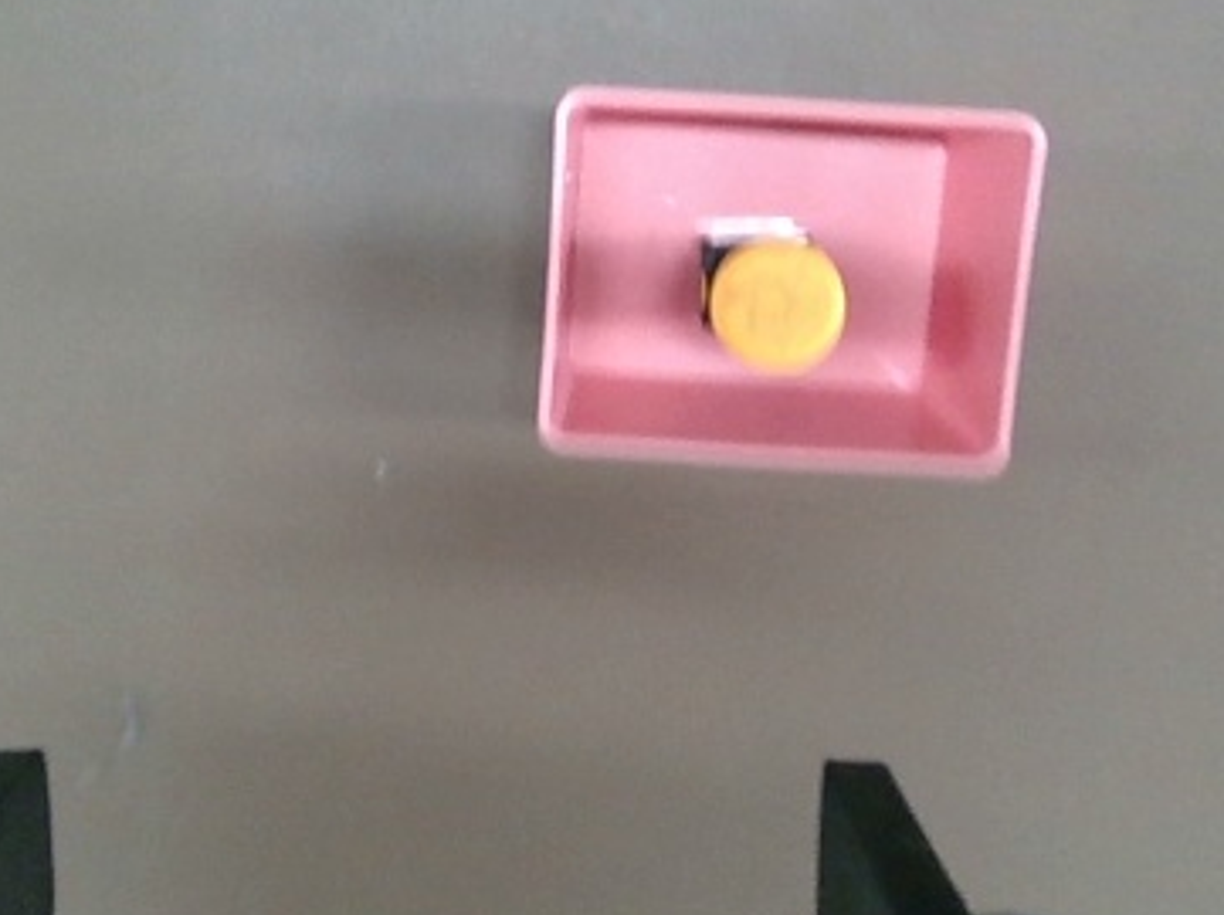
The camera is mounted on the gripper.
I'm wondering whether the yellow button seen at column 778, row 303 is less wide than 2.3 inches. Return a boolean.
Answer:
true
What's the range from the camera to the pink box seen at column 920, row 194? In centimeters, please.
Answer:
The camera is 46 centimeters from the pink box seen at column 920, row 194.
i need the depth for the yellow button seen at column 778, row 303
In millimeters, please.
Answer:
Its depth is about 382 millimeters.
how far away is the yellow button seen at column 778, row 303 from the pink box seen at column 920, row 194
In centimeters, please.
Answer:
~11 centimeters
